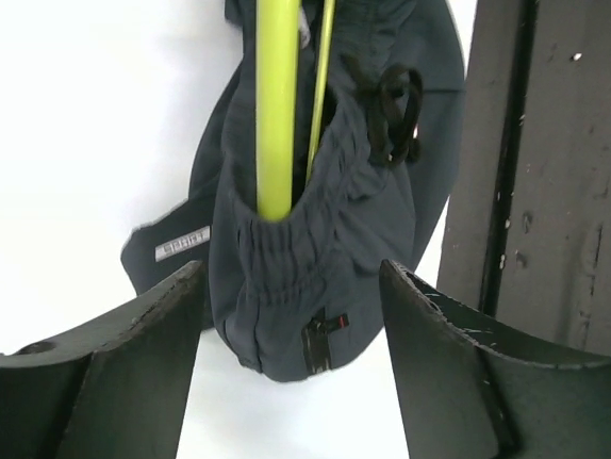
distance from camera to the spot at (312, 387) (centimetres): 31.4
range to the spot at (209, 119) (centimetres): 33.5
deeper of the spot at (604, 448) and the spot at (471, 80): spot at (471, 80)
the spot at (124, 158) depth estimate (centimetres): 34.4
